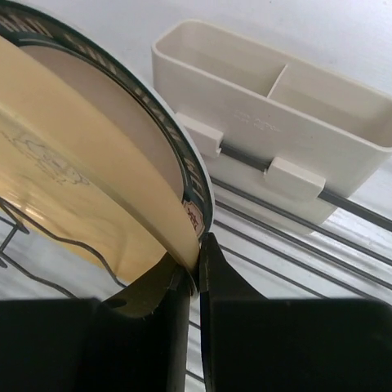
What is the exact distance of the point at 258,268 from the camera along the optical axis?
10.47 inches

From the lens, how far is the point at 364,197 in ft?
0.851

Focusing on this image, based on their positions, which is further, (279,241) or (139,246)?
(279,241)

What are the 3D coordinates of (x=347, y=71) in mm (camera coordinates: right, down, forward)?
(130, -107, 271)

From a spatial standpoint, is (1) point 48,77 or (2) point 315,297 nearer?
(1) point 48,77

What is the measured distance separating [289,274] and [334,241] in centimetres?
4.6

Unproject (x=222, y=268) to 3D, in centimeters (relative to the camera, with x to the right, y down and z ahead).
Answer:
(0.8, 2.2, 9.8)

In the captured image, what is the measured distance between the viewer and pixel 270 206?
0.266 meters

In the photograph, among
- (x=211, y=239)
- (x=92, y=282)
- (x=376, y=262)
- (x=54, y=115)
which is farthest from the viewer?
(x=92, y=282)

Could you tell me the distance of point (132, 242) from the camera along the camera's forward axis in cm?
17.5

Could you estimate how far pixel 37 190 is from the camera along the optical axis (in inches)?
7.07

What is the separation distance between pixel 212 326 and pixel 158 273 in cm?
6.6

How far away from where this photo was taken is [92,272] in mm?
285

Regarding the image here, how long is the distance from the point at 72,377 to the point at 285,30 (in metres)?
0.315

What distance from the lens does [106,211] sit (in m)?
0.163

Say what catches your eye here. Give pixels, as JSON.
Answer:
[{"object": "cream plastic caddy", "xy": [280, 123]}]

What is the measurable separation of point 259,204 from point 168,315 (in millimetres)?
212

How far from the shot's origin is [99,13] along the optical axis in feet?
1.014
